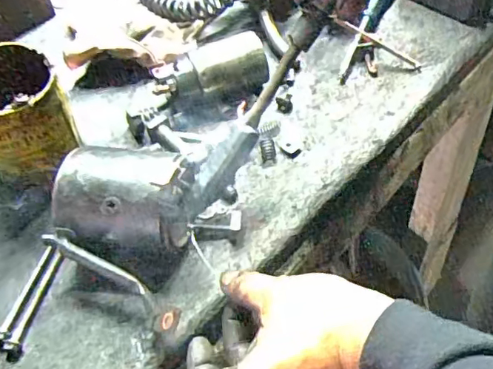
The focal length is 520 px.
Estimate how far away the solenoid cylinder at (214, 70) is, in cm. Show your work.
Opposite edges: (173, 91), (268, 61)
Actual size ≈ 9.7 cm
Apparent size = √((268 - 173)² + (91 - 61)²) = 100 px
Depth = focal length · actual size / apparent size = 520 · 9.7 / 100 = 50.4 cm
